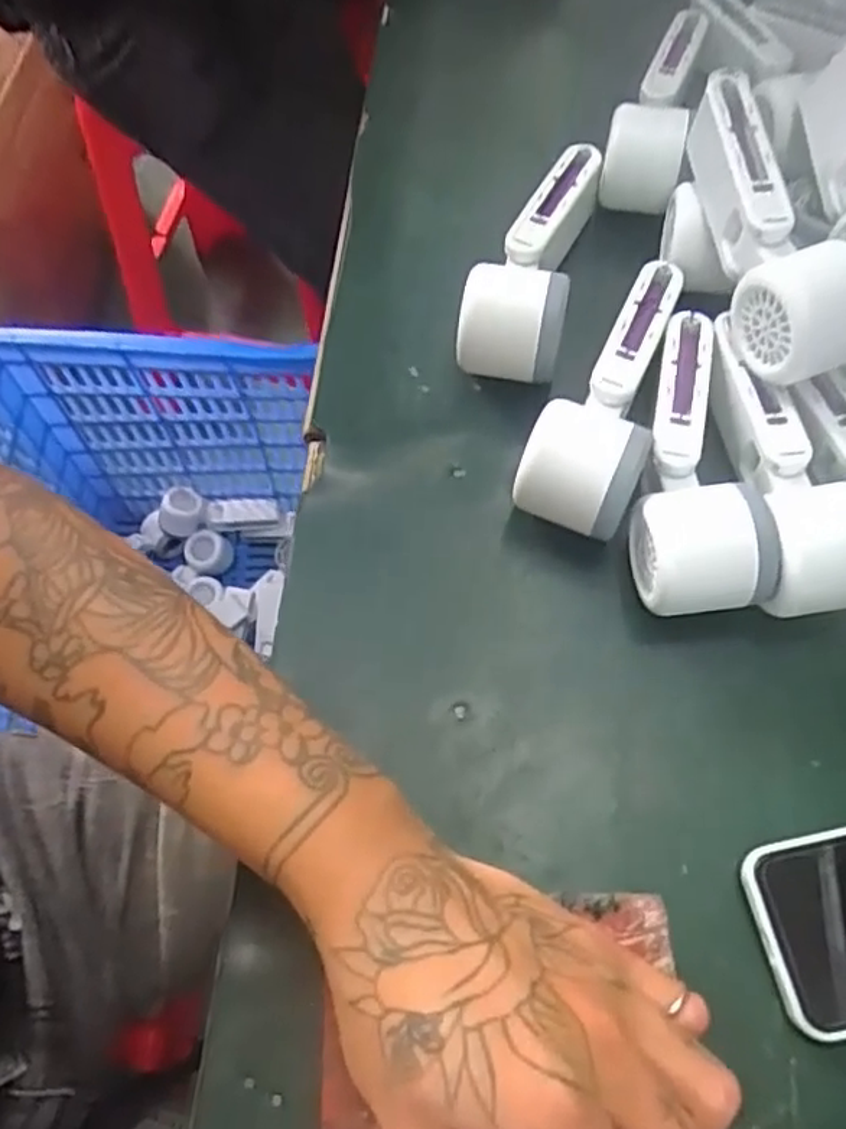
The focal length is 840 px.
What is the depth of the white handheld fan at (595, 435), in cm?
43.4
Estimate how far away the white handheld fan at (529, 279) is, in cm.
47.2
